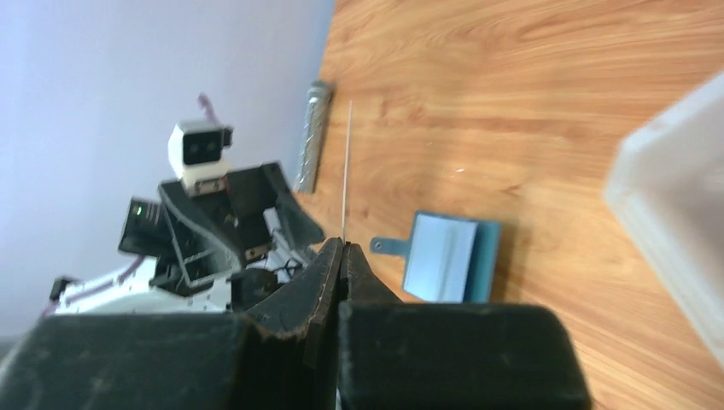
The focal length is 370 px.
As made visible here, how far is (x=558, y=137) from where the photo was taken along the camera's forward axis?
1.051 ft

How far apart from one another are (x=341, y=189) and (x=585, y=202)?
42.7cm

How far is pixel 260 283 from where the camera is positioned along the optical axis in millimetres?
592

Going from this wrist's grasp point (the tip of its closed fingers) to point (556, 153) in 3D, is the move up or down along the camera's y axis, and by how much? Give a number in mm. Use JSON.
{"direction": "up", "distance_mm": 62}

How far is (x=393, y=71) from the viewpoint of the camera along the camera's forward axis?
57.2 cm

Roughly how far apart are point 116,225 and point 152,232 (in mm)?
476

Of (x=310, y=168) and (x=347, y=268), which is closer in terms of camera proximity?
(x=347, y=268)

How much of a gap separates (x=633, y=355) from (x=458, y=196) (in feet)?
0.70

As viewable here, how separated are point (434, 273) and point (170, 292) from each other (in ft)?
1.11

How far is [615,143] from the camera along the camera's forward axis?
0.28 metres

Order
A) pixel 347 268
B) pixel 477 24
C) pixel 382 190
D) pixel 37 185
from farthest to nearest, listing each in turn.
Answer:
1. pixel 37 185
2. pixel 382 190
3. pixel 477 24
4. pixel 347 268

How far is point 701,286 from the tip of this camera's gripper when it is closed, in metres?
0.19

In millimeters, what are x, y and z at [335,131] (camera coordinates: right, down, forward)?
(-46, -141, 719)

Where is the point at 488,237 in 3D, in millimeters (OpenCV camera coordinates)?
(117, 30, 328)

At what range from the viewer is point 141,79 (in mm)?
737

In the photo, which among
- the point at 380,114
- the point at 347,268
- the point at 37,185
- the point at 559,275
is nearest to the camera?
the point at 347,268

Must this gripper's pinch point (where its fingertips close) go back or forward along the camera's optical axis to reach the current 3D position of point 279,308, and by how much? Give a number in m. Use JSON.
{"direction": "back", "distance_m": 0.072}

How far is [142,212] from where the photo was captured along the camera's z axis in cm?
39.1

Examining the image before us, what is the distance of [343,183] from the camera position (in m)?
0.66

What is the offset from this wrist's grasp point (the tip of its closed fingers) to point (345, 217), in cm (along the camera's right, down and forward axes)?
(-1.6, 0.7, 48.0)

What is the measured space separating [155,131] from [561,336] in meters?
0.88

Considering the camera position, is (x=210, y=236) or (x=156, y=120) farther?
(x=156, y=120)

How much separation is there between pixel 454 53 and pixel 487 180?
0.18 m

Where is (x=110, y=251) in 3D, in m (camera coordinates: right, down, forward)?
(-0.531, 0.104, 0.778)

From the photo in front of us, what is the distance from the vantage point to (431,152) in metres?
0.46

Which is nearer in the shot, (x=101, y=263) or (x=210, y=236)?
(x=210, y=236)

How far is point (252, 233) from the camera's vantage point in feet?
1.28
